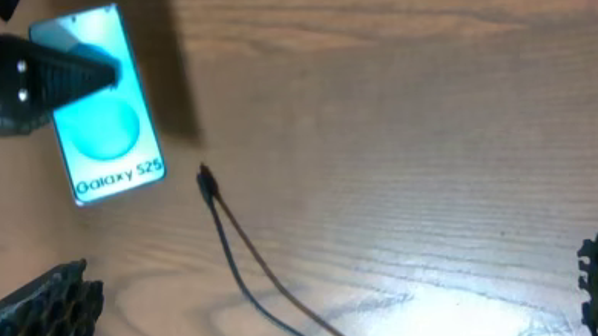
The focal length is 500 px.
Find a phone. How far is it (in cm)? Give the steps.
Pixel: (103, 125)
Edge pixels: (52, 116), (141, 91)
Size in pixels = √((141 - 52)² + (116 - 91)²) = 92 px
Real size ≈ 6.6 cm
Distance from the camera = focal length × real size / size in pixels = 500 × 6.6 / 92 = 35.9 cm
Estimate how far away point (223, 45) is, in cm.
42.0
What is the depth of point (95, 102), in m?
0.378
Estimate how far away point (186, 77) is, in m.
0.437
